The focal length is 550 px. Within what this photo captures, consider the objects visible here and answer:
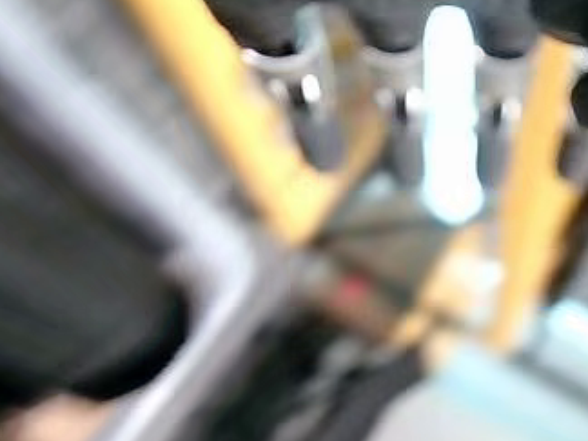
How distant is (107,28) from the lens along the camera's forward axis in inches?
36.90

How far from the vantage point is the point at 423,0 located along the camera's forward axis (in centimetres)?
9.4

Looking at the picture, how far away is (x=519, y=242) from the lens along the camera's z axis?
58.9 cm

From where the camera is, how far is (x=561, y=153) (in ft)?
0.461

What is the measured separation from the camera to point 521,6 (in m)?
0.088

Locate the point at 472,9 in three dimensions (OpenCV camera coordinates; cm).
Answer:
(3.0, -3.6, 9.4)

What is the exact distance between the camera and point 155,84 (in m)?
1.051

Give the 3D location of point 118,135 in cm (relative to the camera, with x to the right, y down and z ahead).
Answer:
(-10.5, -5.1, 38.9)

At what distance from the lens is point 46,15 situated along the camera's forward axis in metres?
0.861

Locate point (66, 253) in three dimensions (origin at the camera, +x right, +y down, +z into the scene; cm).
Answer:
(-11.8, 2.0, 33.3)

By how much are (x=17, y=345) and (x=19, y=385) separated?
0.125 feet

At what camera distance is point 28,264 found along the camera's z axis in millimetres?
312

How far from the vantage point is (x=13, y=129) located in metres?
0.296
